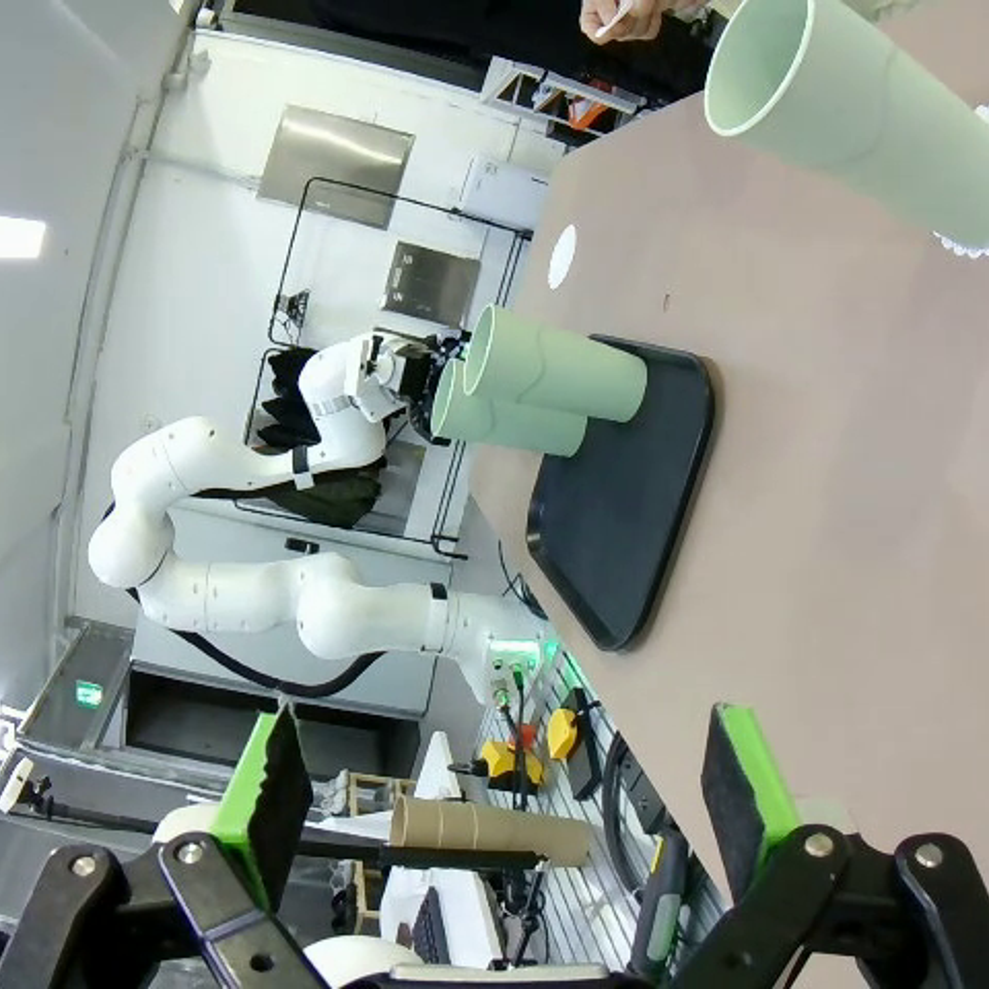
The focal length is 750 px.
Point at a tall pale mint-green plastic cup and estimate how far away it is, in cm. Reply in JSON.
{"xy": [808, 83], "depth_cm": 24.1}
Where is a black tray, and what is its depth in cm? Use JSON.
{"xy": [608, 509], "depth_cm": 71.0}
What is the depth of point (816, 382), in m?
0.444
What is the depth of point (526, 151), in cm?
413.5
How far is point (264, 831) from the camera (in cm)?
11.1
